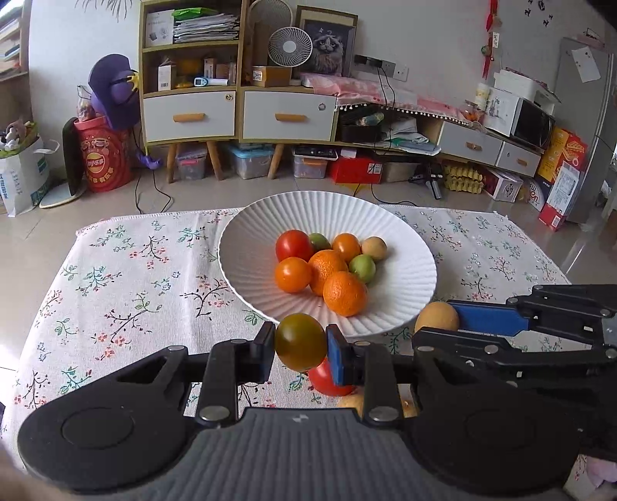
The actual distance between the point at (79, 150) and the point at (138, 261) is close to 1.078 metres.
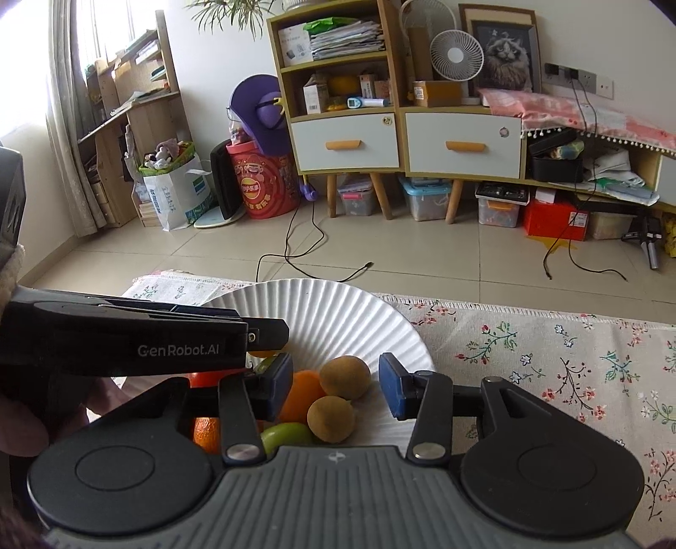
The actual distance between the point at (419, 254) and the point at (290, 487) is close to 0.906 metres.
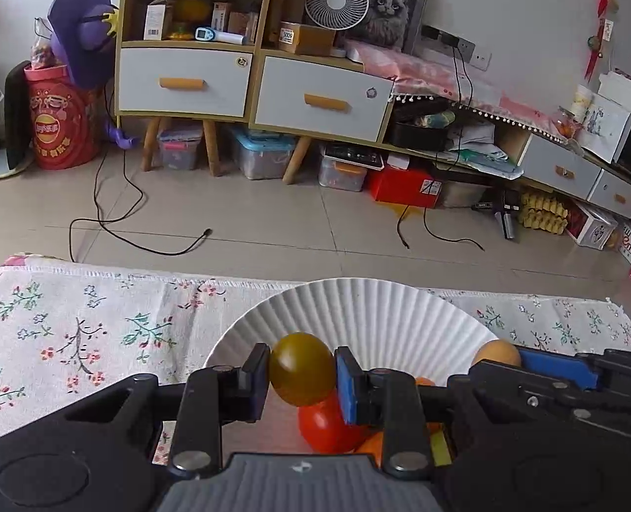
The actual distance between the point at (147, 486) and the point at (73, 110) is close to 1.160 metres.
